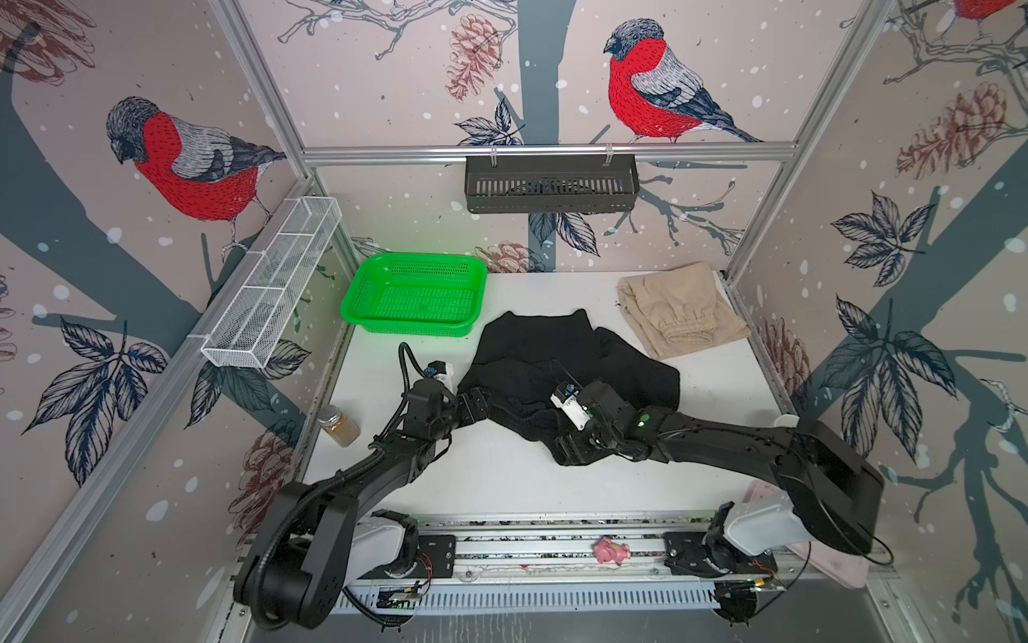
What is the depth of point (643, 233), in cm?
116.4
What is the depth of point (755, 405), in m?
0.947
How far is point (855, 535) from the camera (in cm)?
41.6
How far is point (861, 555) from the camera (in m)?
0.429
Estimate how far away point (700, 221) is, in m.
1.130
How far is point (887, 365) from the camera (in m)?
0.715
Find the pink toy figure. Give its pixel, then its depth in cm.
(606, 551), 72.4 cm
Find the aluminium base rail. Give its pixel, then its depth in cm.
(602, 563), 73.7 cm
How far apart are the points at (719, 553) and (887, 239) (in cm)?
63.5
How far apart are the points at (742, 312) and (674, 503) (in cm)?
65.1
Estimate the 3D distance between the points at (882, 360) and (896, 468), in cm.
19.7
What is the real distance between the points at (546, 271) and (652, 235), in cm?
34.3
